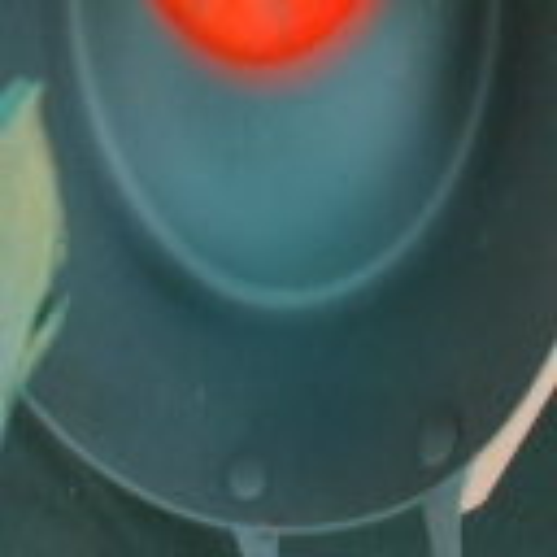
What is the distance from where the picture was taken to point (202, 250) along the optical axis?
0.150m

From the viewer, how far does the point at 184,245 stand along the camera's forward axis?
150 mm

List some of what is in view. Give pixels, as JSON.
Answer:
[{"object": "red tomato", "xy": [250, 32]}, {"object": "dark pot", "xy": [285, 328]}]

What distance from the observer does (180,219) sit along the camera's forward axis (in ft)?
0.492

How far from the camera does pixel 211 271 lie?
15.0 cm

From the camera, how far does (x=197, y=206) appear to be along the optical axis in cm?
14.9

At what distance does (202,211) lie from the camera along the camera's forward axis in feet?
0.489
